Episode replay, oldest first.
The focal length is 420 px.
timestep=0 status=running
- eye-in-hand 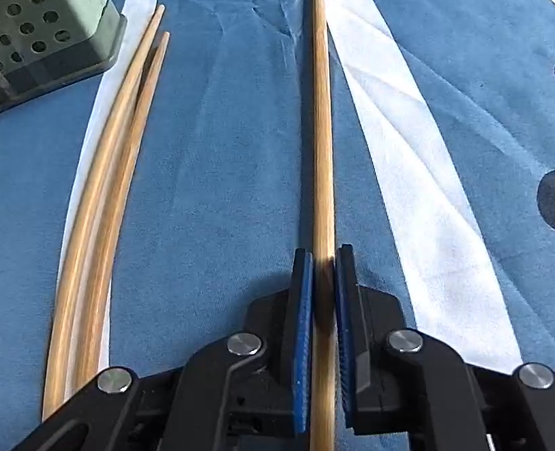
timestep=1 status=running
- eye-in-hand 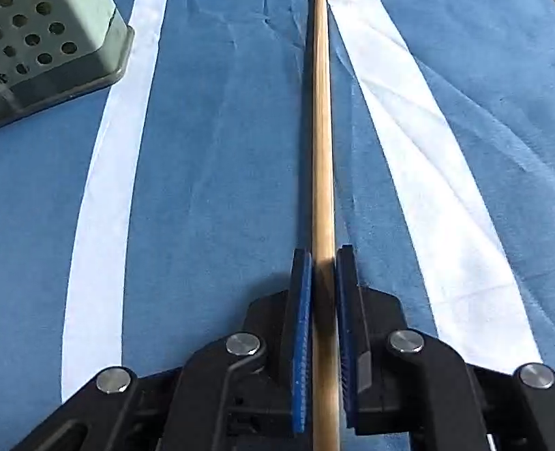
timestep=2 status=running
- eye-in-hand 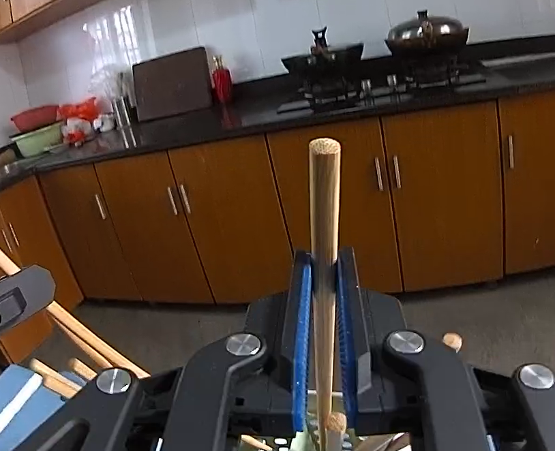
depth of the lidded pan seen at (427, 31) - 126.6 cm.
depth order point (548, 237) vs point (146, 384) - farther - Point (548, 237).
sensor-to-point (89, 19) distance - 197.3 cm.
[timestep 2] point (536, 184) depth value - 121.9 cm.
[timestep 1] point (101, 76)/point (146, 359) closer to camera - Point (146, 359).
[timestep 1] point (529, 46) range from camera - 16.4 cm.
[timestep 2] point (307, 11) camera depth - 168.4 cm.
